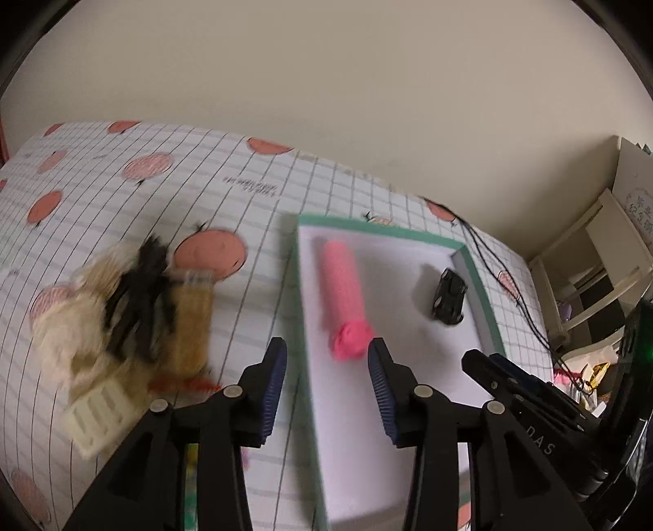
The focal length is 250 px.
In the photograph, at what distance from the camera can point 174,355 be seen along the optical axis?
0.465 feet

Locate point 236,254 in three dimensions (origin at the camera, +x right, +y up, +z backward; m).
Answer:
(-0.083, 0.025, -0.224)

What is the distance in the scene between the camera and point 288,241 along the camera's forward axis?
24.9 centimetres

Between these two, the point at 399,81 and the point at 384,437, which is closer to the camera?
the point at 384,437

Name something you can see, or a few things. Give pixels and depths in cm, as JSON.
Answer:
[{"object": "box", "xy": [401, 293], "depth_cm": 25.7}, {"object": "tablecloth", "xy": [253, 228], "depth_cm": 24.5}]

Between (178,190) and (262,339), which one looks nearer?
(262,339)

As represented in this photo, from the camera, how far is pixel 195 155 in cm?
27.6

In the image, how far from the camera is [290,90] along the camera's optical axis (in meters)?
0.303

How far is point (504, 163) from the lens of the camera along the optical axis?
332 millimetres

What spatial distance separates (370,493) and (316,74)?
0.498m

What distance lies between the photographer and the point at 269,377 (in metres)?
0.086

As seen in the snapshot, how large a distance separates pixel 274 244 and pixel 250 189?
0.084 metres

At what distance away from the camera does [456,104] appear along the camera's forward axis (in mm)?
277

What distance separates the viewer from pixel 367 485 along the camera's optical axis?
150mm

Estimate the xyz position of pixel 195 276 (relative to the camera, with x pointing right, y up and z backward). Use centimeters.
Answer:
(-9.9, 0.3, -17.2)

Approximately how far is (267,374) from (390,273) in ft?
0.674

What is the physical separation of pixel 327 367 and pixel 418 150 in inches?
14.51
